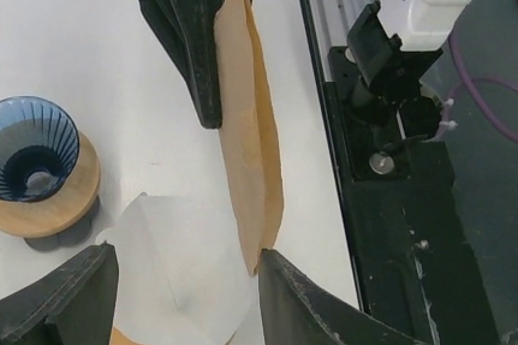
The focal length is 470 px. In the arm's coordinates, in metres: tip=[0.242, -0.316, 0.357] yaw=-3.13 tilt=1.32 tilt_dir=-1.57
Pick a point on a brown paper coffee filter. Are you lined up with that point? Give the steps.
Brown paper coffee filter: at (248, 131)
Spot straight below the gripper: (186, 334)
Offset right in the picture ≈ 0.017 m
Offset up in the picture ≈ 0.033 m
Picture right, in the arm's axes = (cos(yaw), sin(yaw)) = (cos(-3.13), sin(-3.13)) = (-1.000, -0.012)
Picture up, in the arm's axes = (-sin(yaw), cos(yaw)) = (0.012, -1.000)
Move = offset right × picture right + offset up × picture up = 0.017 × (-1.000, -0.012) + 0.033 × (0.012, -1.000) = (-0.017, -0.033) m
New position = tip + move = (0.242, -0.316) + (-0.017, -0.033) = (0.225, -0.349) m
Length of the move = √((-0.017)² + (-0.033)²) = 0.037 m
Lined up (within 0.02 m)? 0.037 ≥ 0.02, so no
